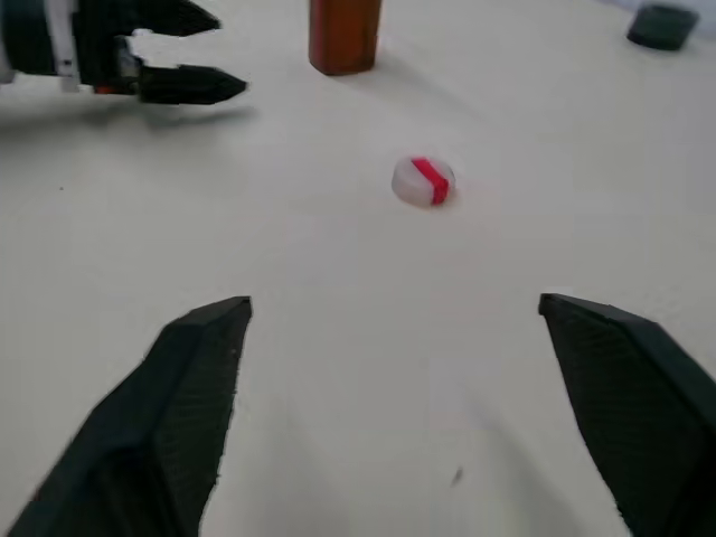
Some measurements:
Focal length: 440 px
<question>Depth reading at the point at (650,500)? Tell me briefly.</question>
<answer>Roughly 6.6 centimeters.</answer>
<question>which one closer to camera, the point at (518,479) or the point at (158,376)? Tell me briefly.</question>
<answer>The nearer one is the point at (158,376).</answer>
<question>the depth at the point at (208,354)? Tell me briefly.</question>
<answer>Roughly 7.4 centimeters.</answer>
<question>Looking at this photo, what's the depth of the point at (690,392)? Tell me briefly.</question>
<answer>The depth is 6.1 centimeters.</answer>
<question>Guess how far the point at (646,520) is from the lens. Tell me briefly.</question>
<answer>Roughly 6.7 centimeters.</answer>
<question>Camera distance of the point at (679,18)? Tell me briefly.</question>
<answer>50.4 centimeters.</answer>
